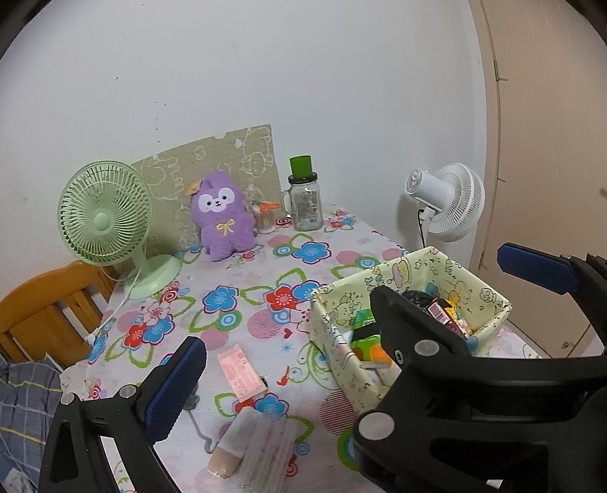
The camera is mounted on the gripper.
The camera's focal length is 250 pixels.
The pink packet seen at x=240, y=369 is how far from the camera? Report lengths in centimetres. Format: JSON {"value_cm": 30.0}
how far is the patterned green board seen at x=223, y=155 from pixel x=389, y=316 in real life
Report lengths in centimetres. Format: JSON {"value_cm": 65.3}
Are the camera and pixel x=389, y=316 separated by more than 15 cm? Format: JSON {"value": false}
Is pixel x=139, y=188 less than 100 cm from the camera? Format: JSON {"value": true}
